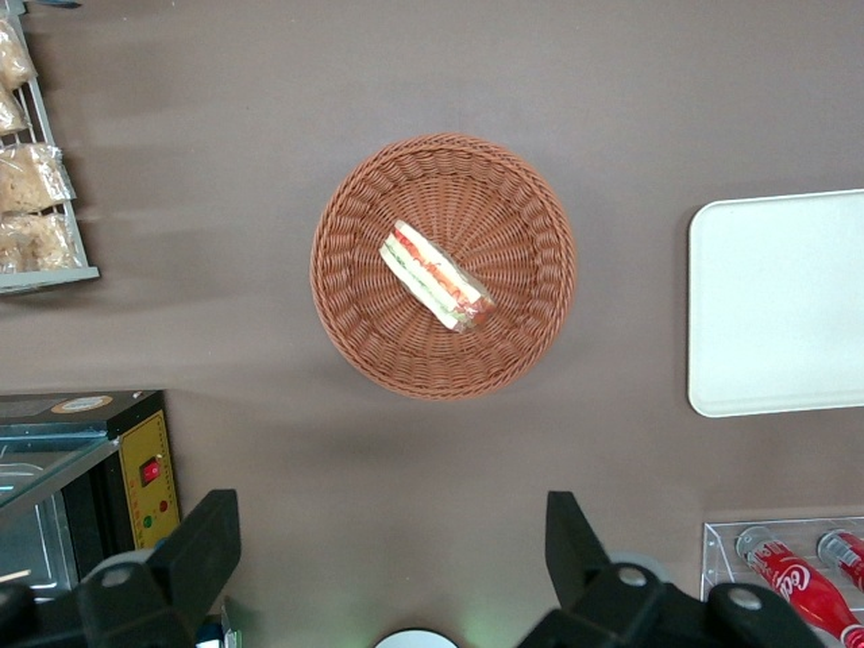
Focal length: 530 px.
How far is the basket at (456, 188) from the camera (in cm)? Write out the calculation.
Actual size ≈ 29.5 cm
Edge pixels: (349, 361), (536, 174)
Size in pixels = √((536 - 349)² + (361 - 174)²) = 264 px
Distance from the camera = focal length × actual size / size in pixels = 530 × 29.5 / 264 = 59.2 cm
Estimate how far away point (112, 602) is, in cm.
9.6
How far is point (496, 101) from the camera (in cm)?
59.8
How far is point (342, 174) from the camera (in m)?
0.61
